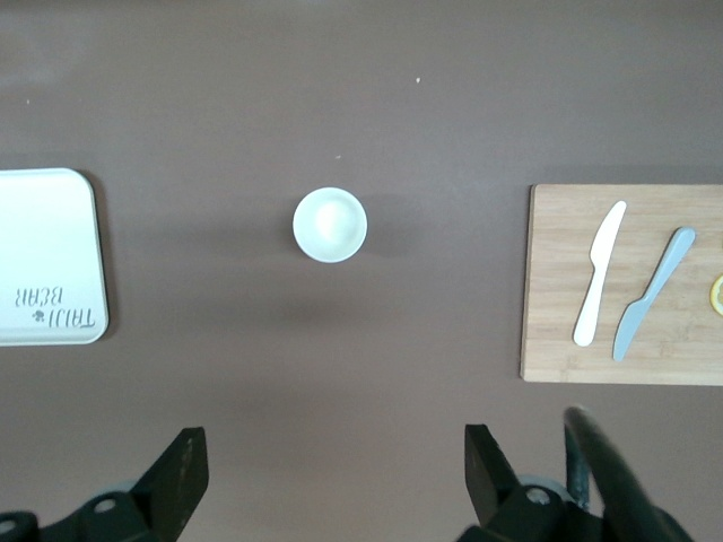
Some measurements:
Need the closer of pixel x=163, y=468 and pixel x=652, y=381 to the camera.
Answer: pixel x=163, y=468
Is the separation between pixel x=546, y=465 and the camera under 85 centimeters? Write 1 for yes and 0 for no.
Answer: 1
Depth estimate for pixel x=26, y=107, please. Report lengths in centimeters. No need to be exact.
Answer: 53
